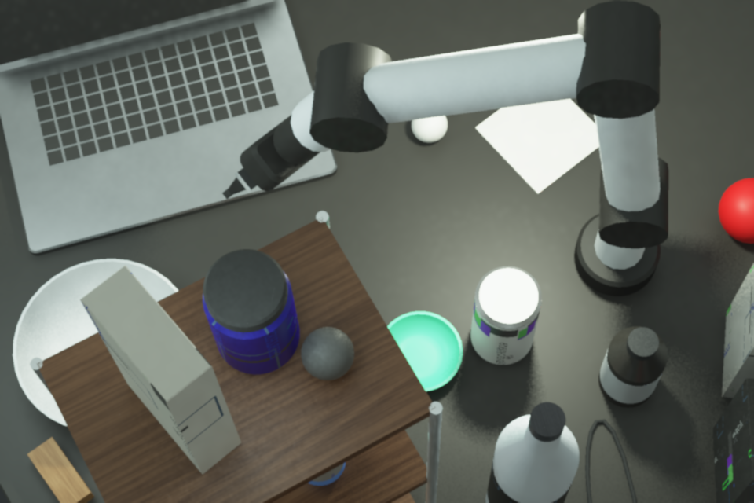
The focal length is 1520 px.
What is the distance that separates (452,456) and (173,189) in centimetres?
42.4

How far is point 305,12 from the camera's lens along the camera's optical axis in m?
1.771

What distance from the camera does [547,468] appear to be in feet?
4.371

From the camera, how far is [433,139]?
1681 mm

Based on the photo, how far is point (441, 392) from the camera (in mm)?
1592

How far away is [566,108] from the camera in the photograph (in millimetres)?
1713

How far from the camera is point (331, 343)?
44.09 inches

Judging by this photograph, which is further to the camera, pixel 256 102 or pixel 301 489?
pixel 256 102

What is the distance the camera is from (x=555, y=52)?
125.0 cm

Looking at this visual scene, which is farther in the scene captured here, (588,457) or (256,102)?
(256,102)

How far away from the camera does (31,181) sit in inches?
66.23

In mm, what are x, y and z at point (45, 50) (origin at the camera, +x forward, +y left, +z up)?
(1732, 377, 228)

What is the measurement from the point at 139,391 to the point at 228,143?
25.10 inches

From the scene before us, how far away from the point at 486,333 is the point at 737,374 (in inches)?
9.91

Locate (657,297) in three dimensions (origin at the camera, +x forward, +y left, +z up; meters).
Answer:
(1.628, -0.300, -0.049)

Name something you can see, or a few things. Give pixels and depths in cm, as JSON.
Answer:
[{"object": "ball", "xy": [430, 128], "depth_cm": 167.1}, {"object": "jar", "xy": [251, 311], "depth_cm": 105.9}]

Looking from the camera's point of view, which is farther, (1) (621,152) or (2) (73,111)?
(2) (73,111)

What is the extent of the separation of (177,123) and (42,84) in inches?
6.48
